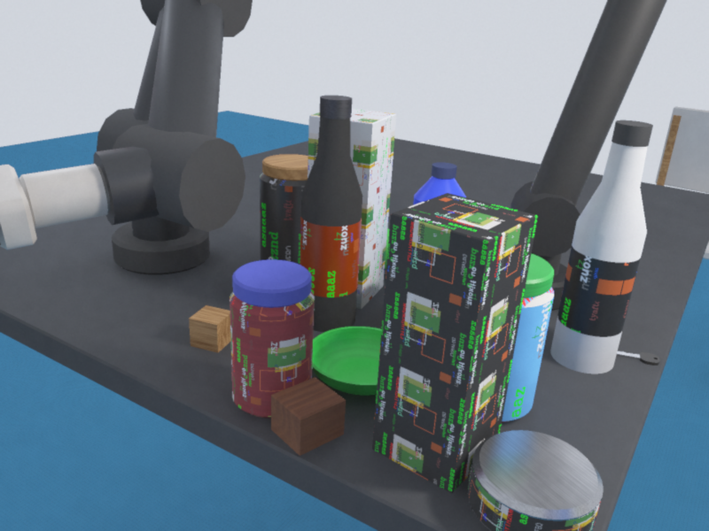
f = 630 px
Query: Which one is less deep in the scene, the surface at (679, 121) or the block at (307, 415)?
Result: block at (307, 415)
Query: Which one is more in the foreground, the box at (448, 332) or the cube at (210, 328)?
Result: box
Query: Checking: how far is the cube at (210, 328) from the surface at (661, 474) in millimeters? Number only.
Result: 1590
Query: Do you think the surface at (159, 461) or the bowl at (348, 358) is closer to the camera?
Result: bowl at (348, 358)
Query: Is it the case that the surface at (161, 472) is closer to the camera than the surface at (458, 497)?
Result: no
